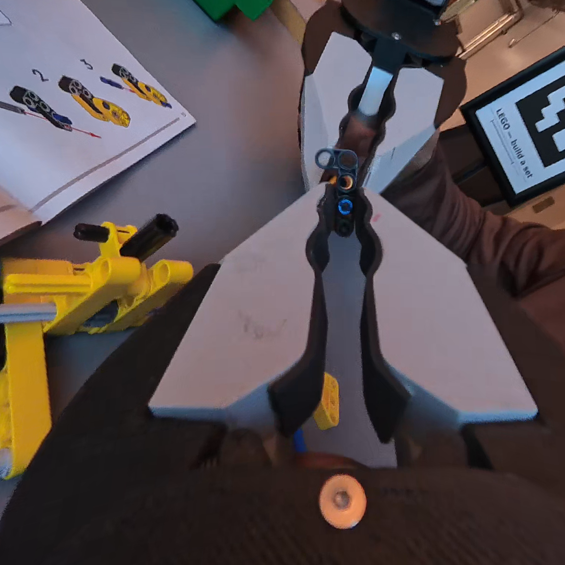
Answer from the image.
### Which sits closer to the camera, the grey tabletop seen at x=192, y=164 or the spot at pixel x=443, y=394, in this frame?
The spot at pixel x=443, y=394.

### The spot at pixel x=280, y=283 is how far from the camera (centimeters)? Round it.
9 cm.

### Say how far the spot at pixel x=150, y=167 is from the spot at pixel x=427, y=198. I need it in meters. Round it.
0.25 m.

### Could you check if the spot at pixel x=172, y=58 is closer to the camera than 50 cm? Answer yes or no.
Yes.

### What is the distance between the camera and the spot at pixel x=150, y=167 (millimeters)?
187 mm.

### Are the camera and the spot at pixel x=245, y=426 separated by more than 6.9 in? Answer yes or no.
No.

